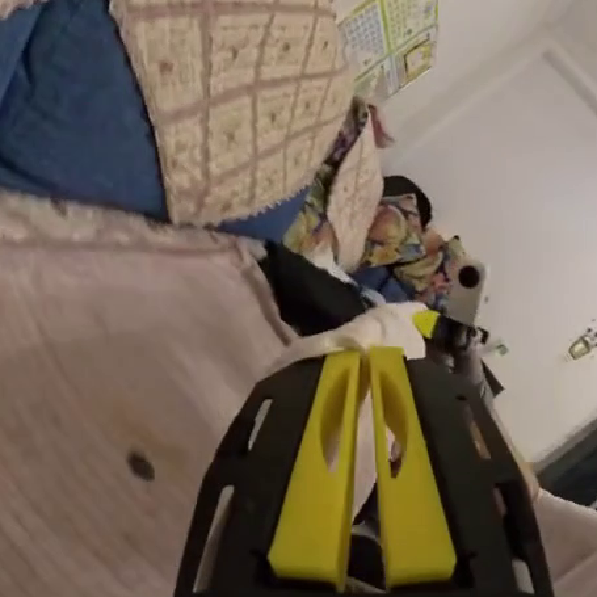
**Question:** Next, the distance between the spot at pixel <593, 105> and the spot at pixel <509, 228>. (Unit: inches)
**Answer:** 51.2

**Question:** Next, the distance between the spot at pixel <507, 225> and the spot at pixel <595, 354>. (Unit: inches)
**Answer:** 50.2

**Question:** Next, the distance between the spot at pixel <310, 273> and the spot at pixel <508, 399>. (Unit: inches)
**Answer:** 92.2

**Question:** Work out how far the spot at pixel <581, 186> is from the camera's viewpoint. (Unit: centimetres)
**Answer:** 218.7

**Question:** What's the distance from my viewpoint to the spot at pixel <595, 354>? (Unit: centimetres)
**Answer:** 224.1

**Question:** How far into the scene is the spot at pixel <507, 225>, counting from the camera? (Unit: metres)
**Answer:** 2.385

